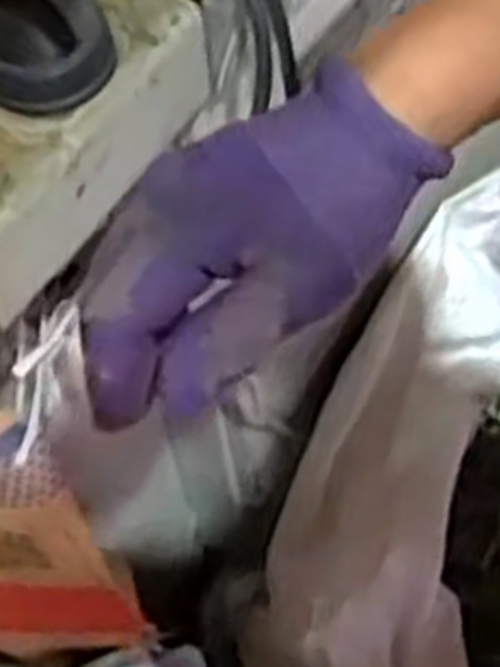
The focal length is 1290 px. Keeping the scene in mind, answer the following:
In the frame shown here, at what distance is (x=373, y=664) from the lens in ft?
3.12

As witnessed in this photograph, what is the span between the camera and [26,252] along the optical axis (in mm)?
625

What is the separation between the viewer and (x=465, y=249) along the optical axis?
1.15 metres

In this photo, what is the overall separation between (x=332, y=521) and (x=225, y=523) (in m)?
0.30

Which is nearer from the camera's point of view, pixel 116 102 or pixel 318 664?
pixel 116 102

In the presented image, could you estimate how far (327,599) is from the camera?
96.3cm

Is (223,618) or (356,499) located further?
(223,618)

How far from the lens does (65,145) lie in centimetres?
62.8

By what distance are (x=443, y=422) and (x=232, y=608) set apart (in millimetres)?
344

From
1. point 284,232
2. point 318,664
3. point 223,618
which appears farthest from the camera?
point 223,618

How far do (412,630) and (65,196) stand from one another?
47.7cm

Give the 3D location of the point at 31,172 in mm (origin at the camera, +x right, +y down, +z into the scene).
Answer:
(-102, -75, 608)

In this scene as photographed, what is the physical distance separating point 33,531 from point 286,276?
1.587ft

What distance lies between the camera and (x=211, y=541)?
4.168ft

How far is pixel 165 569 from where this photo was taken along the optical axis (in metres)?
1.25

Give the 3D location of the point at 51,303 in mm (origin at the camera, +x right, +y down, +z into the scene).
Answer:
(-115, -17, 755)

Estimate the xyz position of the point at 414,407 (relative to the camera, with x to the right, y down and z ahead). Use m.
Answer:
(0.132, 0.060, 1.040)

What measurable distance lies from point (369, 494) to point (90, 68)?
47.0 cm

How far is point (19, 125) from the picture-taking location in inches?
24.43

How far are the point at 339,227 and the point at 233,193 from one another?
34mm

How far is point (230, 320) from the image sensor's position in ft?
1.32

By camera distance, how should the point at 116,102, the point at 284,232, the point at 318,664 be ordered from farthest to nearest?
the point at 318,664, the point at 116,102, the point at 284,232

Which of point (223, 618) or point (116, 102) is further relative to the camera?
point (223, 618)
